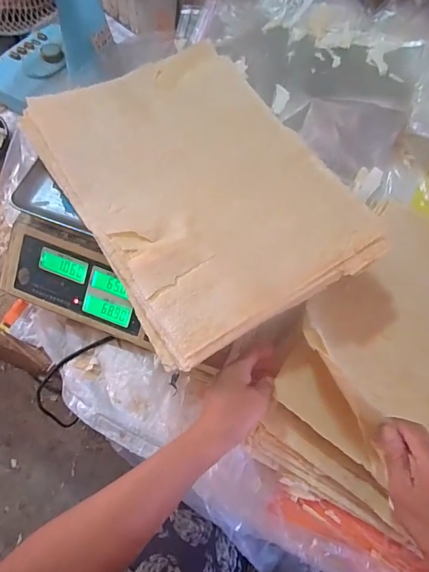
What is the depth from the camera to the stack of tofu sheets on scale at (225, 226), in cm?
47.5
